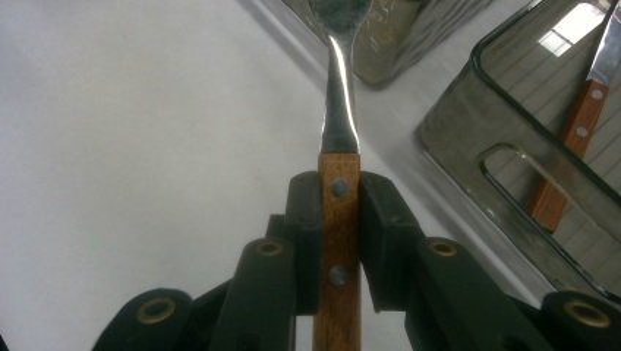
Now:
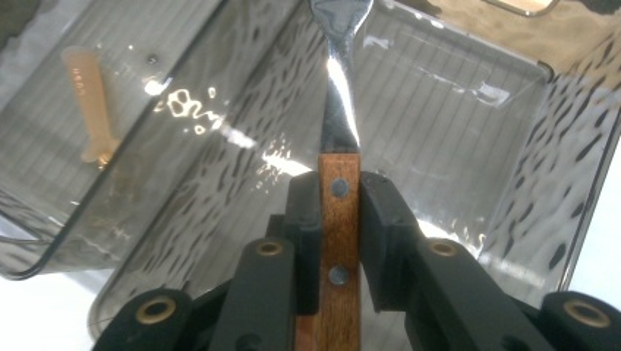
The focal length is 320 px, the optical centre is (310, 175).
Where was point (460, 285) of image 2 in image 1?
on the gripper
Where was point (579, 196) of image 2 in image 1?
out of view
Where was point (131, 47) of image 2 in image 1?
out of view
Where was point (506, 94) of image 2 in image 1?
out of view
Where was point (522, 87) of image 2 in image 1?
out of view
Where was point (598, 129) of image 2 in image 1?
out of view
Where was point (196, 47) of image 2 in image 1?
out of view
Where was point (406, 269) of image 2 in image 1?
on the gripper
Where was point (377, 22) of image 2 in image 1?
out of view
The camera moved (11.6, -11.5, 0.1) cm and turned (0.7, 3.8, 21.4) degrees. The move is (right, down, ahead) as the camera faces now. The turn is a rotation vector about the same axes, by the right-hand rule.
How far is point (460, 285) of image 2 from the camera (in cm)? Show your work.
Same point in image 1: it moves with the camera, so can't triangulate
Estimated depth ≈ 5.6 cm
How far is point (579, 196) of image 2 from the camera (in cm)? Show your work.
Same point in image 1: out of view, so can't triangulate
Estimated depth ≈ 13.3 cm
